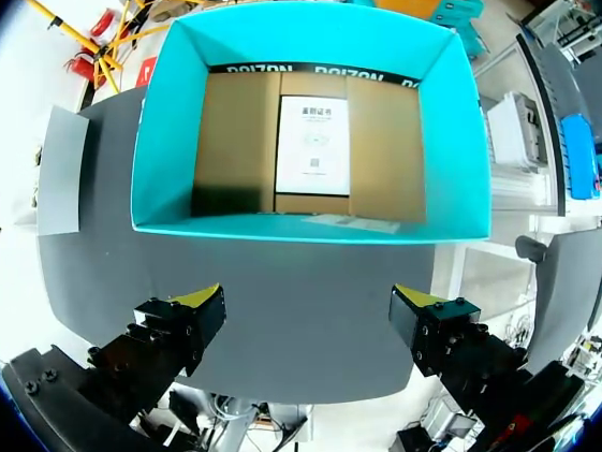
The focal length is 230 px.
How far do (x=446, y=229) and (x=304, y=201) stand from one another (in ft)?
0.723

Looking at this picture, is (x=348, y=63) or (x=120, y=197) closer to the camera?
(x=348, y=63)

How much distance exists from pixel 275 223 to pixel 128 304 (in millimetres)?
421

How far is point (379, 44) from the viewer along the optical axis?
23.4 cm

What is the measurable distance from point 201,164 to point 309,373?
42.7cm

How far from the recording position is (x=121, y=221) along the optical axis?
36.0cm

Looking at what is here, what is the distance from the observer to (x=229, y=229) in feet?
0.653

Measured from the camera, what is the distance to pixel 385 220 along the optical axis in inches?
12.99

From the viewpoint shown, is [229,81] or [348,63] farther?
[229,81]

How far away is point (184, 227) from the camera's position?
218 millimetres

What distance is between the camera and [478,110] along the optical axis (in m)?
0.185

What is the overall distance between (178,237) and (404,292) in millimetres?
370

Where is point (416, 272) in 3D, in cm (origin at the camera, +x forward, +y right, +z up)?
(35.3, 20.0, -8.3)

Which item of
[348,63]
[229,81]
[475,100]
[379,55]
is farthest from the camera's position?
[229,81]

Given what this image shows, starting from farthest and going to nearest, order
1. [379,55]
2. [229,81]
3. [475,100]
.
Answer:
[229,81] > [379,55] > [475,100]

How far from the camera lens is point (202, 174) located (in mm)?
341

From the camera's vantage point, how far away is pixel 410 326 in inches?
3.43

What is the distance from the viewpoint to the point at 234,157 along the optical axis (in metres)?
0.340

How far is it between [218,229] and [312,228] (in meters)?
0.094

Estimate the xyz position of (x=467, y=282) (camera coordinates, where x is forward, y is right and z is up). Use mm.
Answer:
(474, 442, -162)

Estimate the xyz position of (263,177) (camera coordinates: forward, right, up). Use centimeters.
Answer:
(34.3, -5.9, 7.4)

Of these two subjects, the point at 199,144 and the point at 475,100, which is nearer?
the point at 475,100

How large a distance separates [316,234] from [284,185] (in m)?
0.160
